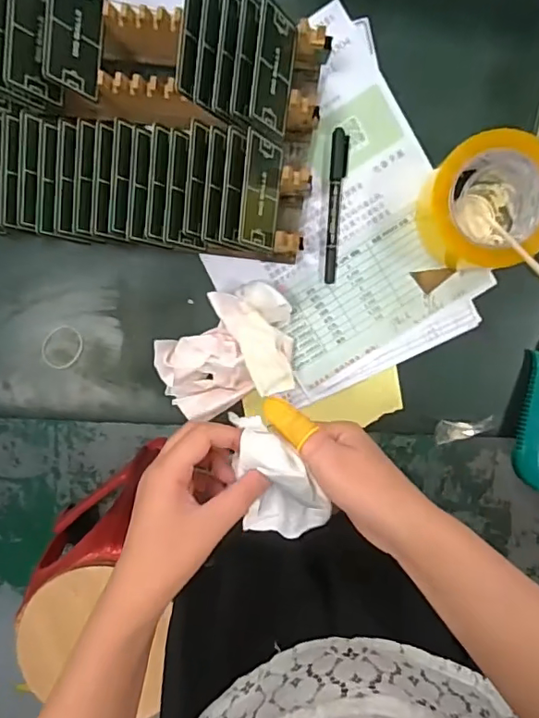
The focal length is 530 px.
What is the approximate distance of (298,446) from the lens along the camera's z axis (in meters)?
0.36

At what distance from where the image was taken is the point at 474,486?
125.4 centimetres

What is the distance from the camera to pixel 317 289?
0.52 meters

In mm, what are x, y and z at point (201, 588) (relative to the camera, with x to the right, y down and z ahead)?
(-84, 283, 631)

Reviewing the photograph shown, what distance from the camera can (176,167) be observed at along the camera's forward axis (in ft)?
1.34

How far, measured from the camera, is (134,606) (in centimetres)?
30.8

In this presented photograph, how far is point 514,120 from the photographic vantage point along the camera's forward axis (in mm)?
513

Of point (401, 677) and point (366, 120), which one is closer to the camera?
point (401, 677)

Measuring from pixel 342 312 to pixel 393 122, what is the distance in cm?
17.6

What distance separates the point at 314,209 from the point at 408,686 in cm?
40.5

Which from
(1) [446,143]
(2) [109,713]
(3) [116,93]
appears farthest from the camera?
(1) [446,143]

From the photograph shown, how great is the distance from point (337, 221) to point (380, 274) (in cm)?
6.4

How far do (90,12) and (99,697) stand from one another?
47.9 centimetres

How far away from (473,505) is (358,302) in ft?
3.03

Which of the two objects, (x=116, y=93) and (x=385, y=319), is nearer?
(x=116, y=93)

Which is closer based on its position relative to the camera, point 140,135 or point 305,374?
point 140,135

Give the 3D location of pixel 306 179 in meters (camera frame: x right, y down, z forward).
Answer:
(0.029, -0.145, 0.446)

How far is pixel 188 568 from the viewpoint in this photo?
324 millimetres

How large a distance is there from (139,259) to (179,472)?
0.25m

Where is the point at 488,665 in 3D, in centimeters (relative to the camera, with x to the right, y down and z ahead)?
(13.5, 19.0, 32.4)

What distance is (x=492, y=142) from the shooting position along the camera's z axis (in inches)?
17.86

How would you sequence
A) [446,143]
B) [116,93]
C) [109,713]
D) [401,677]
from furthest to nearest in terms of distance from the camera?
[446,143]
[116,93]
[401,677]
[109,713]

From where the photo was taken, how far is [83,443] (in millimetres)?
1286
